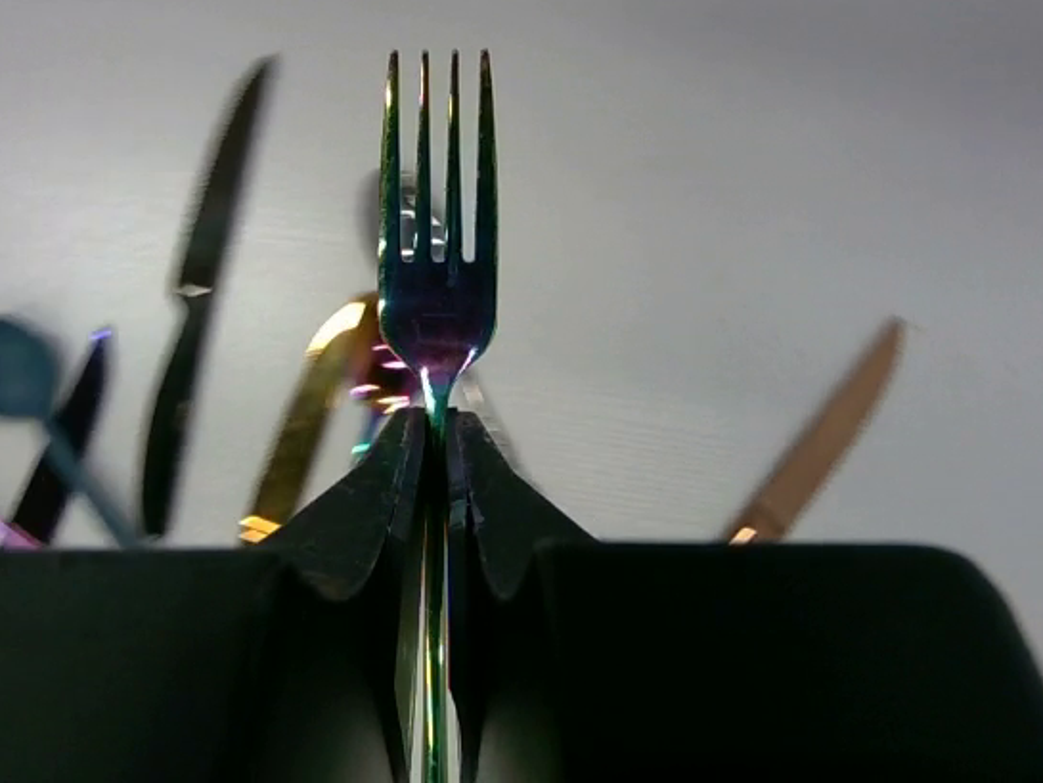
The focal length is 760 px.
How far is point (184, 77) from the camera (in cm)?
33.9
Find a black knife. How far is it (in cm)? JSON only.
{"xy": [196, 284], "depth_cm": 32.2}
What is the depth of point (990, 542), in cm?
31.4
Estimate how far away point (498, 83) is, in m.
0.342
